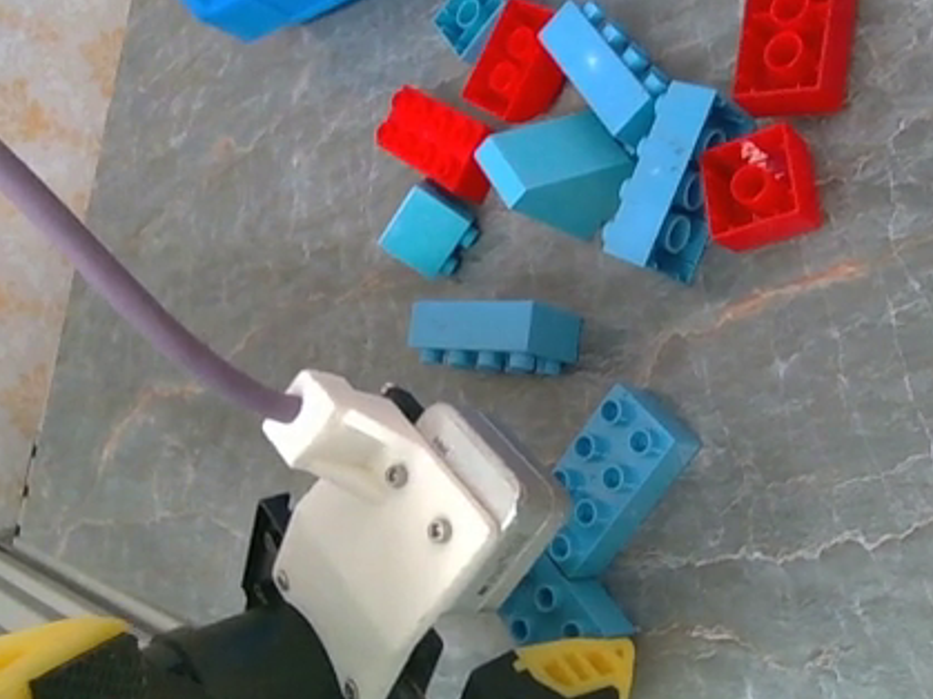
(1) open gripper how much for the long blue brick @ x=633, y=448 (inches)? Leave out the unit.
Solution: 1.4
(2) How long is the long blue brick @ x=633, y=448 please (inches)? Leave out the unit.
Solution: 2.6
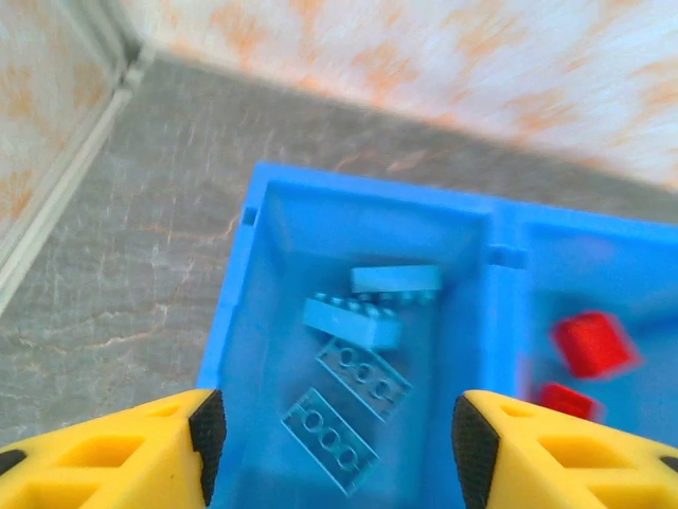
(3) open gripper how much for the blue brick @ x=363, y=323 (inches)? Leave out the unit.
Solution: 1.1
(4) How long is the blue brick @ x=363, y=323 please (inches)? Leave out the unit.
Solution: 2.8
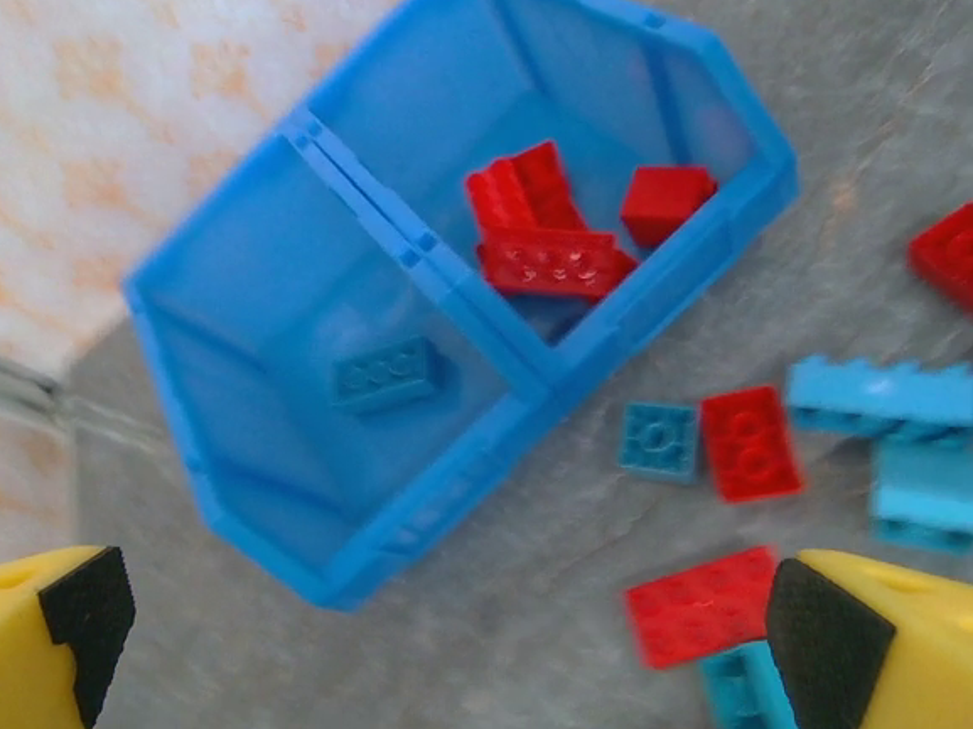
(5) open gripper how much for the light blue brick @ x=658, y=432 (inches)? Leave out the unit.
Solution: 1.3
